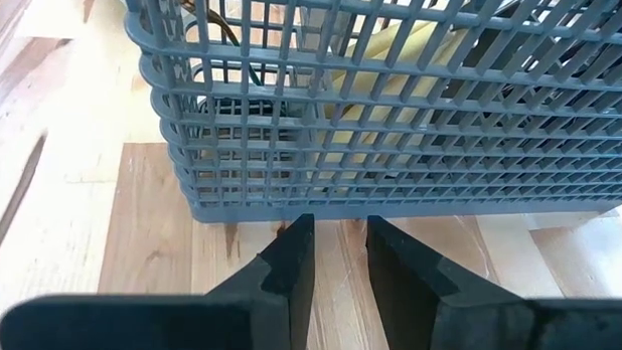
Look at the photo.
> Using depth, how far is pixel (258, 237) from pixel (499, 37)? (in millimetres) Just the number.
146
> Roughly how far is pixel (229, 141) from pixel (455, 266) in the actual scene? (in millimetres) Just the number.
93
> From the viewpoint of this shot, is pixel (345, 302) under 230 millimetres away?
yes
> Estimate, in the real 3D scene, the distance from pixel (224, 171) to pixel (345, 302). (in millimetres) Just the number.
94
> How far back from the lens is pixel (585, 117)? (in millimetres) Just the number.
138
> I'd like the distance from the camera to pixel (229, 141). (in millimetres) Just the number.
130
> Say the depth of pixel (499, 37). (in millimetres) Just the number.
101
> How far into the scene is pixel (455, 266), counting from the camera? (in millimetres) Just the number.
71
